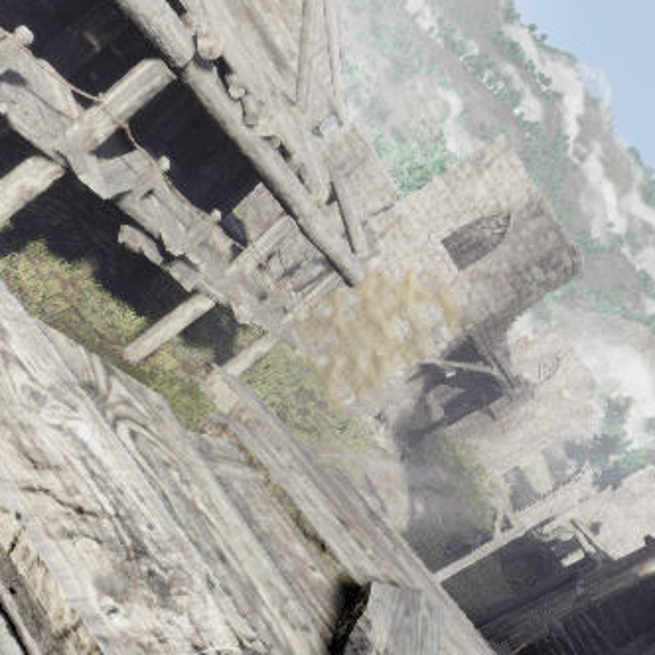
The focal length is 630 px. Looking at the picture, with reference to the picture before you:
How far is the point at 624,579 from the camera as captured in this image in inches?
559

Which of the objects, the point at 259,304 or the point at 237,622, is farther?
the point at 259,304

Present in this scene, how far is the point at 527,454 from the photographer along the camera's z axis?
45.1m

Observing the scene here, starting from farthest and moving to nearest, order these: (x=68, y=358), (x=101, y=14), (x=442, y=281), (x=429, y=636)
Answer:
1. (x=442, y=281)
2. (x=101, y=14)
3. (x=429, y=636)
4. (x=68, y=358)

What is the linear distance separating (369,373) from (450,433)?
759 inches

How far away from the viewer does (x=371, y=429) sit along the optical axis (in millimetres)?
28270

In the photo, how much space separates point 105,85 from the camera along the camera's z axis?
12.9 meters

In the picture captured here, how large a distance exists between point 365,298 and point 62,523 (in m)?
24.7

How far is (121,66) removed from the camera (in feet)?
41.6

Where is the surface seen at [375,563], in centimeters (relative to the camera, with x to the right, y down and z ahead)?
(25, 122, 312)

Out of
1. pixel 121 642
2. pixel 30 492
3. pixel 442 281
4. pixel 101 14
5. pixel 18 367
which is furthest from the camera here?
pixel 442 281

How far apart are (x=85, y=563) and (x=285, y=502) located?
1461mm

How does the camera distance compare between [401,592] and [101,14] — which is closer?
[401,592]

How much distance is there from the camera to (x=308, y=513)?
285cm

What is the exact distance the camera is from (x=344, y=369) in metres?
25.7

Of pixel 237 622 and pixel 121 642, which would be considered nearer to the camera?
pixel 121 642

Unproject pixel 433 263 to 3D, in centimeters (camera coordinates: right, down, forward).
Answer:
(435, -241, 2552)

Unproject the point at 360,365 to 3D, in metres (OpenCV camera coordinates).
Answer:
(1.44, 1.66, 25.47)

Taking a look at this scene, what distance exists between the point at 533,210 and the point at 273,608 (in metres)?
24.8

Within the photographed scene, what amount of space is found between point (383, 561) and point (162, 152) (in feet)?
44.9

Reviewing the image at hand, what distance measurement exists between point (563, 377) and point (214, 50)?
1598 inches

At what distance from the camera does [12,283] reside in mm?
12674

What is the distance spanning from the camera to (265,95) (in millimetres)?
12165
